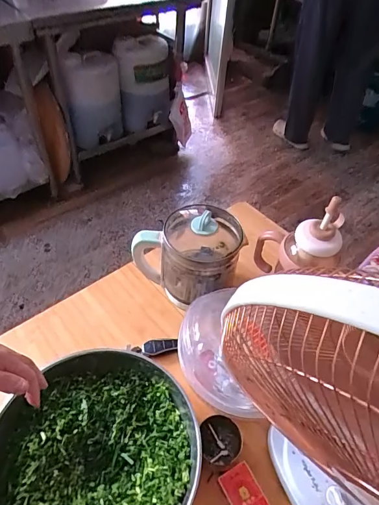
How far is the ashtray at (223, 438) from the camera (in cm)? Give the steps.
Opposite edges: (220, 415), (220, 468)
Actual size ≈ 8.9 cm
Size in the image = 468 − 415 = 53 px
Focal length ≈ 360 px
Depth = focal length × actual size ÷ size in the image = 360 × 8.9 ÷ 53 = 60.5 cm
